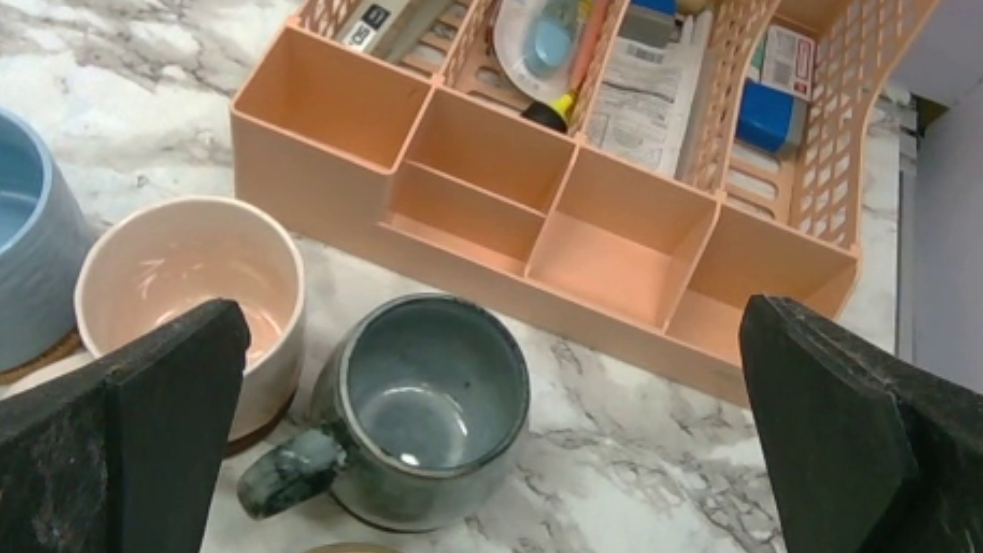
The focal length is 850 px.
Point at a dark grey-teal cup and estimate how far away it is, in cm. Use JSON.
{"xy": [414, 429], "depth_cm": 41.9}
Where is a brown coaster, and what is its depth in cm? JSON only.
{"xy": [50, 356], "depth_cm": 39.6}
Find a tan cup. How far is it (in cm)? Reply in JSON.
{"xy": [186, 252], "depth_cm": 38.1}
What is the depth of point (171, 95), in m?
0.494
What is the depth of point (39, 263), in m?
0.351
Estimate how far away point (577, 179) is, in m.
0.460
